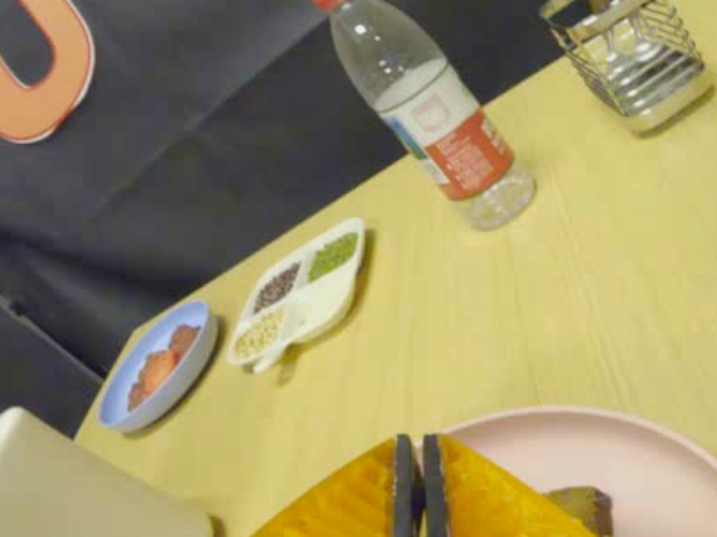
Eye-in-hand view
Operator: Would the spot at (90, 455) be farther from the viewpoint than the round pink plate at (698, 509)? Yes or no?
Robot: yes
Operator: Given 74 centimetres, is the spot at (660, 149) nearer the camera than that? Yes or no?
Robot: yes
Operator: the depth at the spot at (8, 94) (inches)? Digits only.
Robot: 30.1
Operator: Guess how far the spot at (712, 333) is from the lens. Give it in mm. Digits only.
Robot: 223
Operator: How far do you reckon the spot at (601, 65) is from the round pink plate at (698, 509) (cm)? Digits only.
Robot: 33.7
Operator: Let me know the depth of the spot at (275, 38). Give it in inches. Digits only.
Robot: 27.6
